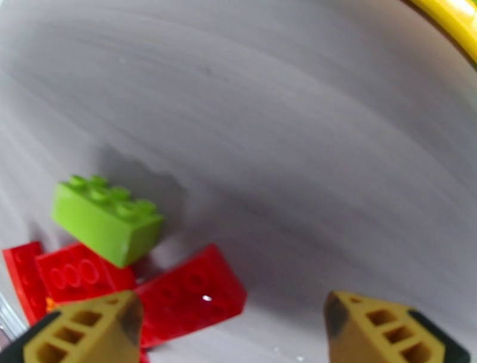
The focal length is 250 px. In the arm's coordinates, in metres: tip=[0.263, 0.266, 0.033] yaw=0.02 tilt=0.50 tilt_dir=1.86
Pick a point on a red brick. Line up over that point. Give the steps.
Red brick: pixel (188, 295)
Where the gripper would land: (245, 294)
Offset right in the image ≈ -0.024 m
Offset up in the image ≈ 0.000 m
Image right, in the arm's axes = (cos(yaw), sin(yaw)) = (cos(0.02), sin(0.02)) = (1.000, 0.020)
Image up, in the arm's axes = (-sin(yaw), cos(yaw)) = (-0.020, 1.000)
Move = offset right · image right + offset up · image up = -0.024 · (1.000, 0.020) + 0.000 · (-0.020, 1.000) = (-0.024, 0.000) m
Target = tip + move = (0.263, 0.266) + (-0.024, 0.000) = (0.239, 0.266) m
Distance to move = √((-0.024)² + 0.000²) = 0.024 m
Lined up before the move (within 0.02 m)? 0.024 ≥ 0.02, so no
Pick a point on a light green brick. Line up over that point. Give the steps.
Light green brick: pixel (108, 218)
Where the gripper would land: (245, 294)
Offset right in the image ≈ -0.051 m
Offset up in the image ≈ 0.035 m
Image right, in the arm's axes = (cos(yaw), sin(yaw)) = (cos(0.02), sin(0.02)) = (1.000, 0.020)
Image up, in the arm's axes = (-sin(yaw), cos(yaw)) = (-0.020, 1.000)
Move = offset right · image right + offset up · image up = -0.051 · (1.000, 0.020) + 0.035 · (-0.020, 1.000) = (-0.052, 0.034) m
Target = tip + move = (0.263, 0.266) + (-0.052, 0.034) = (0.211, 0.300) m
Distance to move = √((-0.052)² + 0.034²) = 0.062 m
Lined up before the move (within 0.02 m)? 0.062 ≥ 0.02, so no
